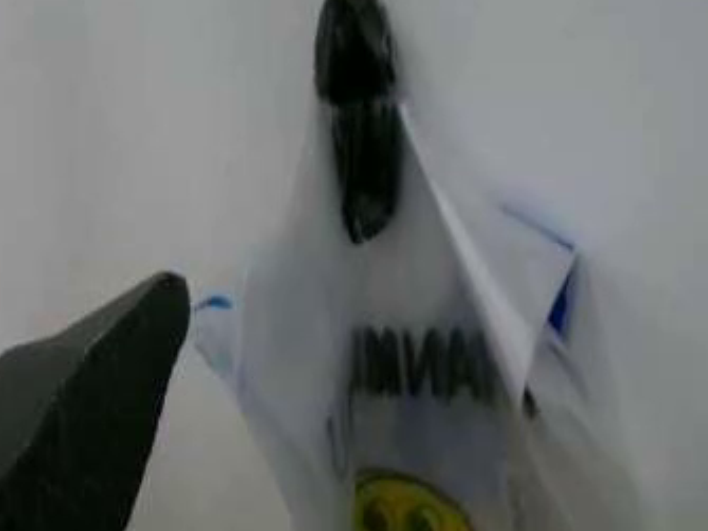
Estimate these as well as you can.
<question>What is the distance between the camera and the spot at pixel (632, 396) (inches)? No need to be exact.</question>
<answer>14 inches.</answer>
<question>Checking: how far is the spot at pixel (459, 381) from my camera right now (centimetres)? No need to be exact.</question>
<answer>39 centimetres.</answer>
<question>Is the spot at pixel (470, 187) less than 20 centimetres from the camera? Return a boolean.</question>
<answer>False</answer>
